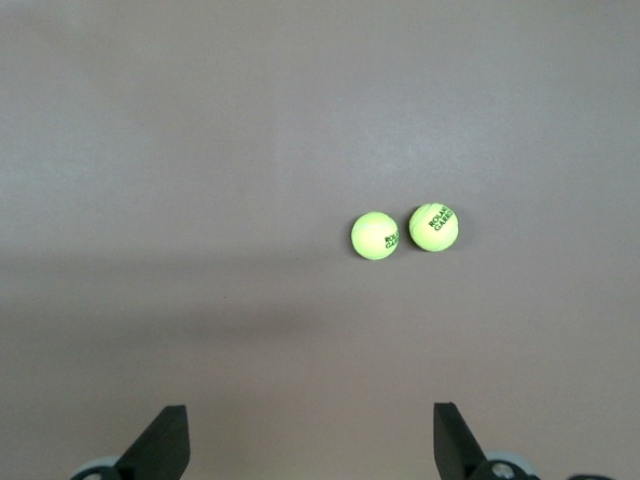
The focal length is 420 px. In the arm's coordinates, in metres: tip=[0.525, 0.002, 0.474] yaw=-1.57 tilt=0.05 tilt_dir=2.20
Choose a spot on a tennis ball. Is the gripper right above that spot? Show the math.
Tennis ball: pixel (375, 230)
Going straight down, the gripper lands at: (339, 254)
Error right in the picture: about 0.051 m
Error up in the picture: about 0.039 m
Picture right, in the arm's axes = (cos(yaw), sin(yaw)) = (cos(-1.57), sin(-1.57)) = (0.001, -1.000)
Picture up, in the arm's axes = (-sin(yaw), cos(yaw)) = (1.000, 0.001)
Move = error right * picture right + error up * picture up = 0.051 * (0.001, -1.000) + 0.039 * (1.000, 0.001) = (0.039, -0.051) m
New position = tip + move = (0.525, 0.002) + (0.039, -0.051) = (0.564, -0.049) m
Length of the move = sqrt(0.039^2 + (-0.051)^2) = 0.064 m
Lined up (within 0.02 m)? 0.064 >= 0.02, so no
